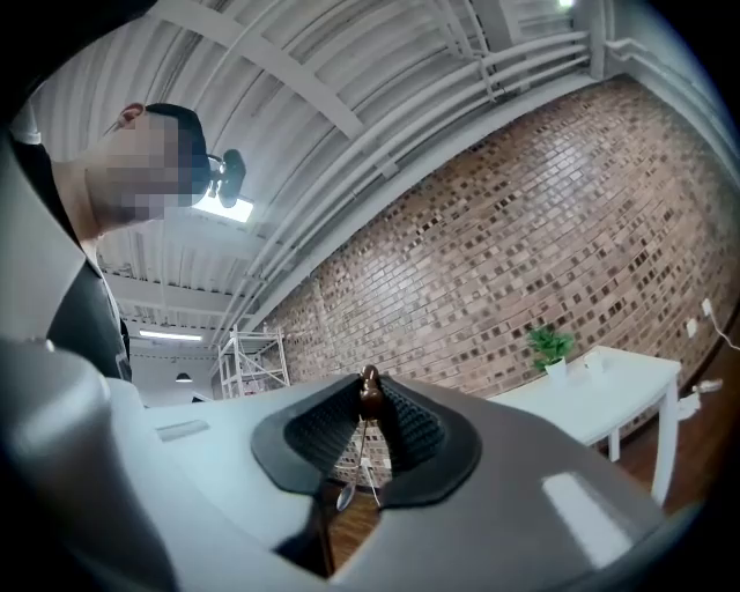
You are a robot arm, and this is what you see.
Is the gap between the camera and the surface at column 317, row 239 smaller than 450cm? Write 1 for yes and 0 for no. 1
